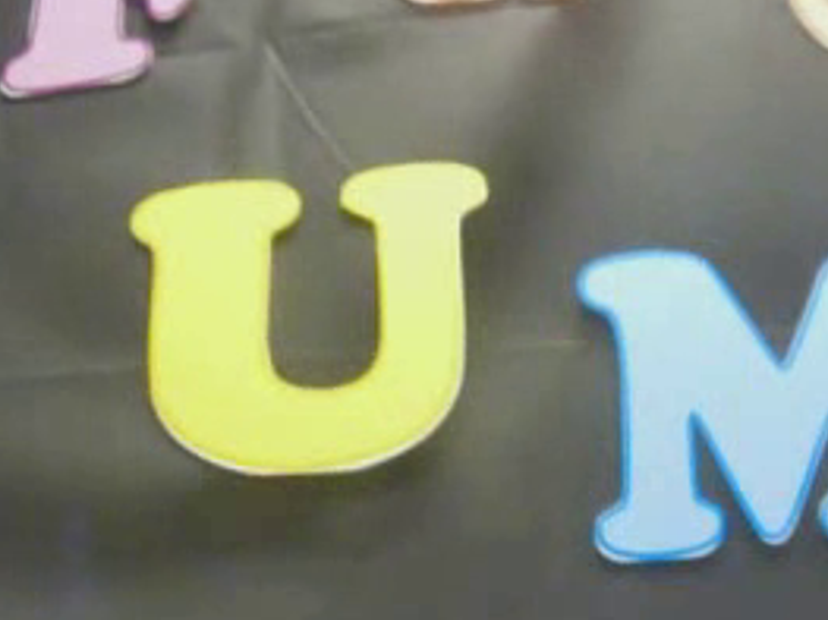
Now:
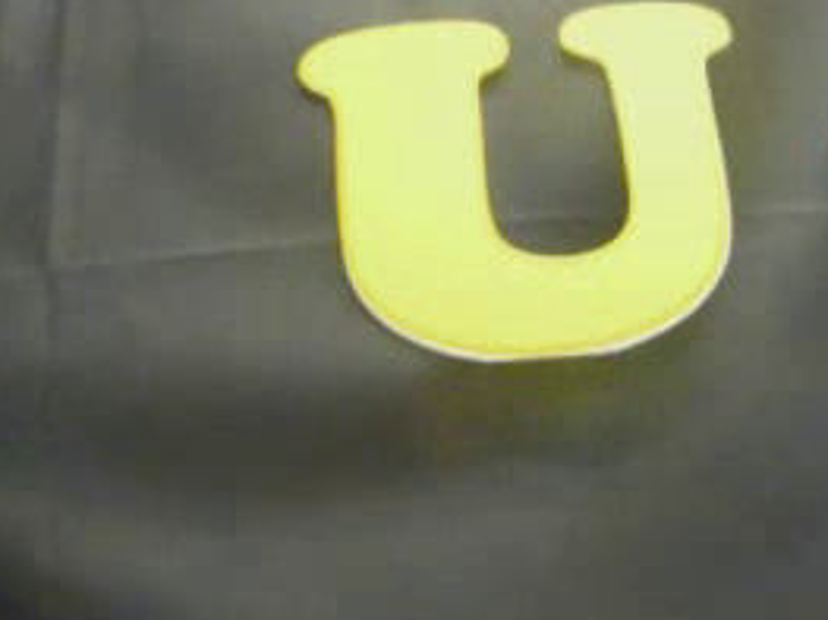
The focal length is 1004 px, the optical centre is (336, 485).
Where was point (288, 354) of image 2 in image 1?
[104, 458]
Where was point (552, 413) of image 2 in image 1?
[316, 514]
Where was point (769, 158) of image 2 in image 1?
[524, 299]
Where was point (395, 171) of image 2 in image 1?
[195, 313]
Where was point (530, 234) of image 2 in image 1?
[298, 369]
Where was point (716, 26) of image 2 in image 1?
[476, 185]
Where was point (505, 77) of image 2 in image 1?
[294, 231]
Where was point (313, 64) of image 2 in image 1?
[142, 216]
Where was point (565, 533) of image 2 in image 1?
[309, 613]
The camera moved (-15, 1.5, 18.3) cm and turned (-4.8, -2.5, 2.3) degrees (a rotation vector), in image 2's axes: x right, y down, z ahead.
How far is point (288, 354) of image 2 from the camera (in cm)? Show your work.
In image 1: (104, 458)
Lens distortion: too large to triangulate
Depth by eye ≈ 76.5 cm
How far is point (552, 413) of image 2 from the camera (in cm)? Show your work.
In image 1: (316, 514)
Lens distortion: too large to triangulate
Depth by eye ≈ 73.6 cm
